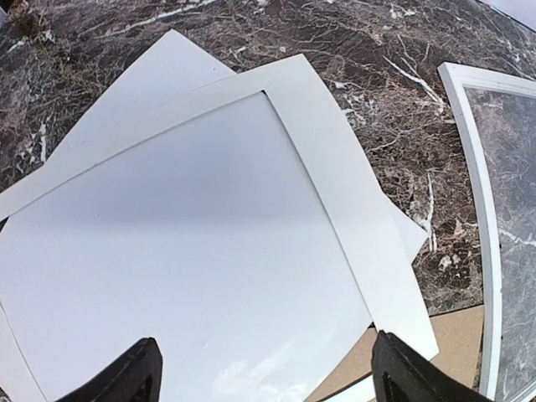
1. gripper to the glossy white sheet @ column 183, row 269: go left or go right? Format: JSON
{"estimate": "left"}
